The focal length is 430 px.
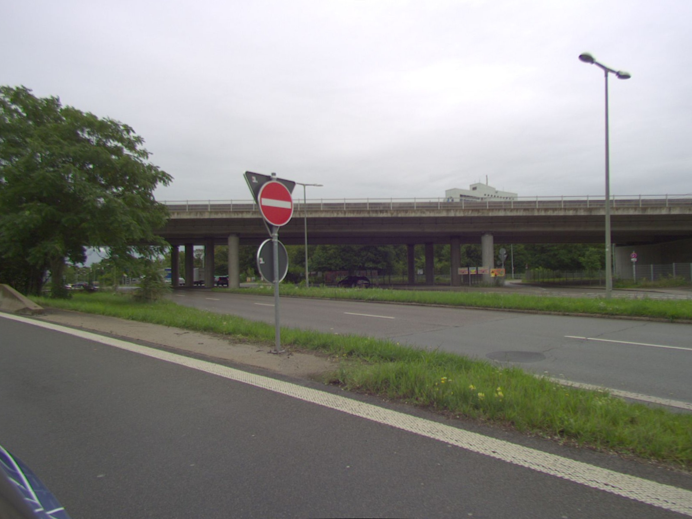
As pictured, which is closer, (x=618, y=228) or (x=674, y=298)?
(x=674, y=298)

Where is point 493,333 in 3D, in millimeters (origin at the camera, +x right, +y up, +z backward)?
(3690, -1798, -10644)

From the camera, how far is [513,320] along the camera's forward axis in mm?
12622

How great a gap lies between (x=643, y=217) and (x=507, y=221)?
1297cm

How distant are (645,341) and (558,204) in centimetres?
3637

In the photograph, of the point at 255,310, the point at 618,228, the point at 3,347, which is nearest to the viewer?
the point at 3,347

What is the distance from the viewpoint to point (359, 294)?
23908 mm

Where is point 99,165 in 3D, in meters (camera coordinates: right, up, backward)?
(-11.67, 4.35, -20.97)

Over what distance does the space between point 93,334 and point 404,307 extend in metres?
12.2

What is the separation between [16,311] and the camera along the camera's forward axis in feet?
44.2

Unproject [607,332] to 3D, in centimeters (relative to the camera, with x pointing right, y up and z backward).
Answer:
(611, -165, -983)

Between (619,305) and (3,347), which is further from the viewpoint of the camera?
(619,305)

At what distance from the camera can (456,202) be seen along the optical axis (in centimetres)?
4114

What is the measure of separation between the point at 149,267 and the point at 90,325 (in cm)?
1180

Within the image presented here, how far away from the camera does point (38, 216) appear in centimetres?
1826

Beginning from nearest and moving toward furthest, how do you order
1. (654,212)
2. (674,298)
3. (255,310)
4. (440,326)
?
(440,326) → (674,298) → (255,310) → (654,212)

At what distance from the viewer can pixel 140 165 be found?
2086 centimetres

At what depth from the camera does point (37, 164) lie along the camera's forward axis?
705 inches

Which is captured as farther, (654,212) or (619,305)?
(654,212)

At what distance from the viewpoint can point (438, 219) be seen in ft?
141

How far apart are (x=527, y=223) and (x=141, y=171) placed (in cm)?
3456

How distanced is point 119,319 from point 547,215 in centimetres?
3756

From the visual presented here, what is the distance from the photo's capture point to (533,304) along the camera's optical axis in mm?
14906
